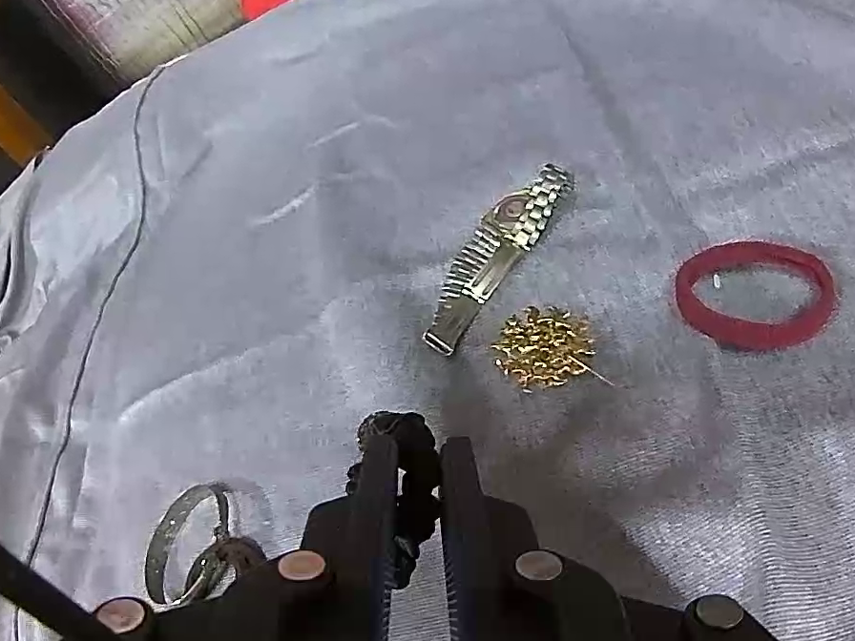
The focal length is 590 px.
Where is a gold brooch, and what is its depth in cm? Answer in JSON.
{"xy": [545, 347], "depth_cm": 20.8}
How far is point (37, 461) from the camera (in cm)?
37.4
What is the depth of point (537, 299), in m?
0.226
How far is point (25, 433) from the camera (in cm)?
39.4
